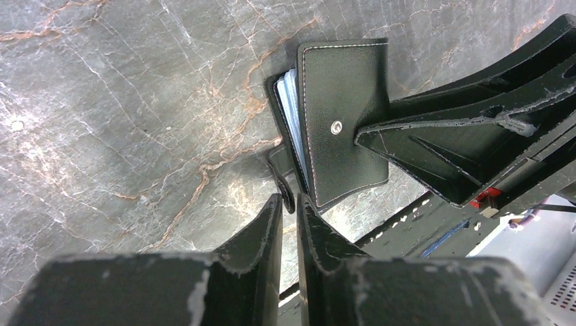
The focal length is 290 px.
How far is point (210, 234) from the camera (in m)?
0.17
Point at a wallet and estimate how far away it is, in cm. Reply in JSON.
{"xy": [342, 101], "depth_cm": 18.2}
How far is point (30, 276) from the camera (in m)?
0.13
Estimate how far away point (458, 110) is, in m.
0.16
